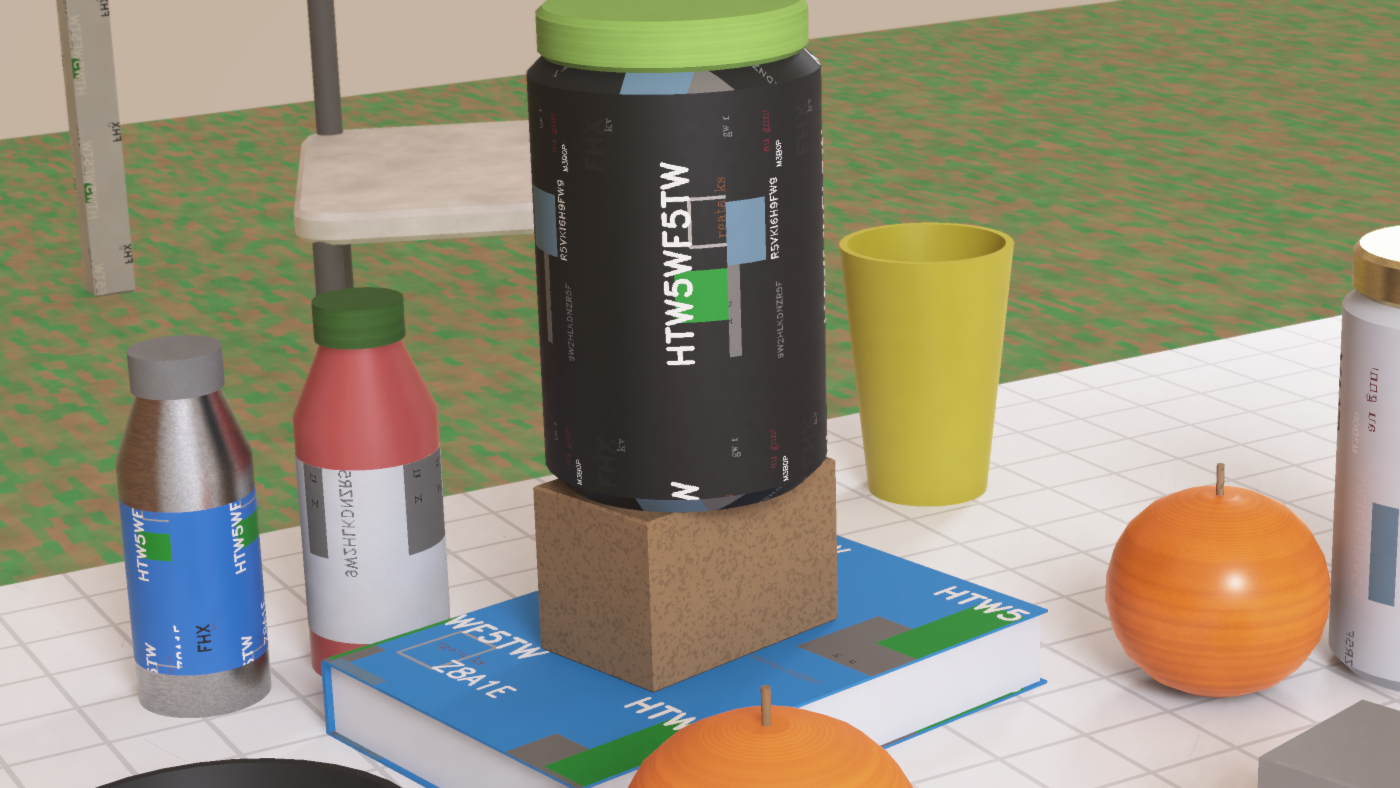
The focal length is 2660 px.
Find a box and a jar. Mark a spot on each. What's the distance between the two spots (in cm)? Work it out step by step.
Box: pixel (682, 579), depth ≈ 80.8 cm
Jar: pixel (679, 249), depth ≈ 77.2 cm
Offset across the image ≈ 9.8 cm
Depth offset = 80.8 − 77.2 = 3.6 cm
Total distance = √(offset across the image² + depth offset²) = √(9.8² + 3.6²) = 10.4 cm
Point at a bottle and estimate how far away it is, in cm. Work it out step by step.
Position in the image: (190, 535)
Opposite edges: (172, 336), (207, 716)
Span in pixels = √((207 − 172)² + (716 − 336)²) = 382 px
Physical span ≈ 12.4 cm
Distance = focal length × physical span / span in pixels = 2660 × 12.4 / 382 = 86.3 cm
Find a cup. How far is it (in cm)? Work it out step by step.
Position in the image: (927, 355)
Opposite edges: (926, 223), (926, 506)
Span in pixels = 506 − 223 = 283 px
Physical span ≈ 11.5 cm
Distance = focal length × physical span / span in pixels = 2660 × 11.5 / 283 = 108.1 cm
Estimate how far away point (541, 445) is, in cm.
328.8
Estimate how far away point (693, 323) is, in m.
0.78
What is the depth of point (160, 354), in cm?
84.6
